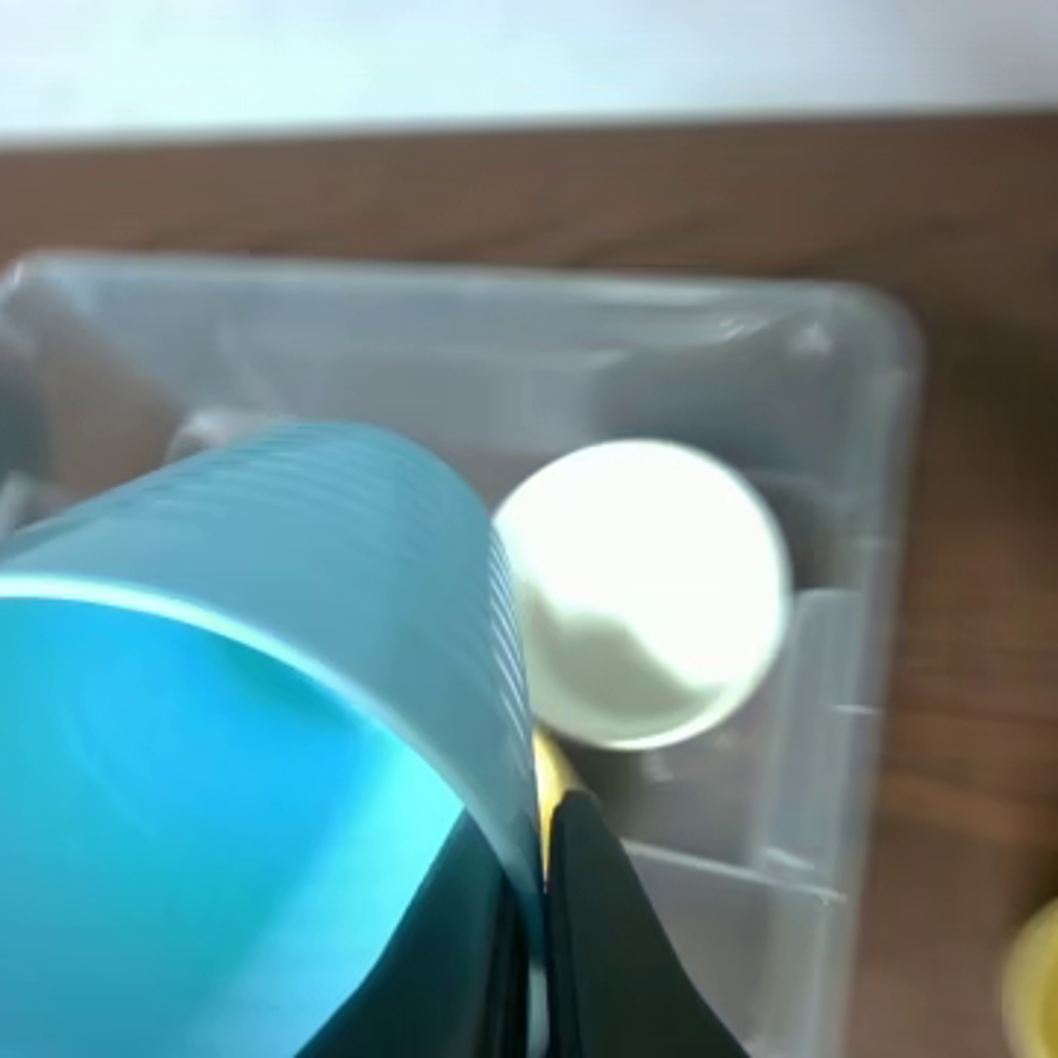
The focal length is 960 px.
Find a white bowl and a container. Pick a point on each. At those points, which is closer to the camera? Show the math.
White bowl: at (645, 548), depth ≈ 39.7 cm
Container: at (136, 357), depth ≈ 46.6 cm
Compare the depths: 39.7 < 46.6
Answer: white bowl
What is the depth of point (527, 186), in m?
0.53
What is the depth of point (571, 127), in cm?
53.6
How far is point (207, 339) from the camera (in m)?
0.44
